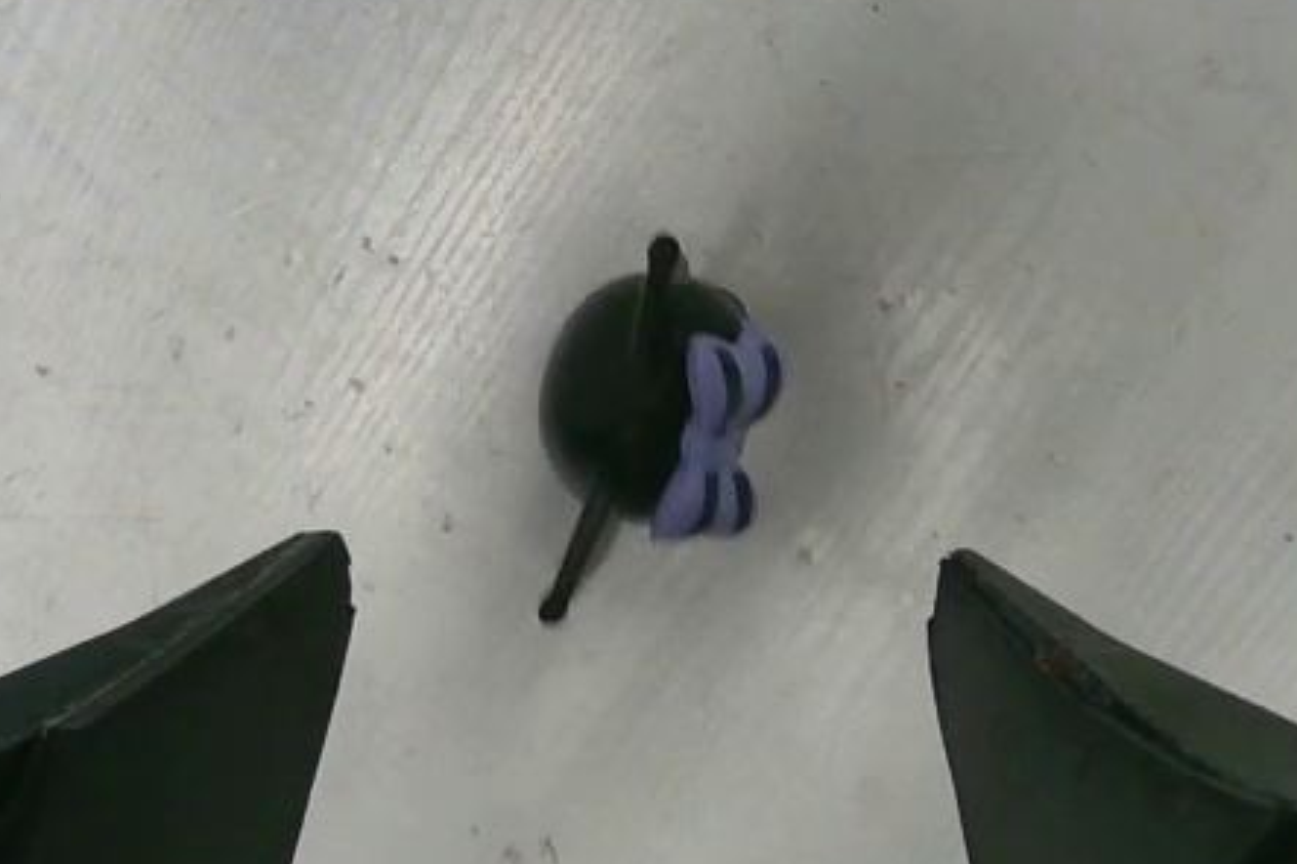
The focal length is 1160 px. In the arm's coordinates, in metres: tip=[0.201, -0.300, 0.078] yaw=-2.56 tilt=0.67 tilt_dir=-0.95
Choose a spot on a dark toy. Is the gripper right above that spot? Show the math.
Dark toy: pixel (663, 373)
Spot straight below the gripper: (644, 527)
Error right in the image ≈ 0.002 m
Error up in the image ≈ 0.023 m
Image right, in the arm's axes = (cos(yaw), sin(yaw)) = (cos(-2.56), sin(-2.56)) = (-0.836, -0.549)
Image up, in the arm's axes = (-sin(yaw), cos(yaw)) = (0.549, -0.836)
Move = error right × image right + error up × image up = 0.002 × (-0.836, -0.549) + 0.023 × (0.549, -0.836) = (0.011, -0.020) m
New position = tip + move = (0.201, -0.300) + (0.011, -0.020) = (0.212, -0.320) m
Length of the move = √(0.011² + (-0.020)²) = 0.023 m
Lined up (within 0.02 m)? 0.023 ≥ 0.02, so no
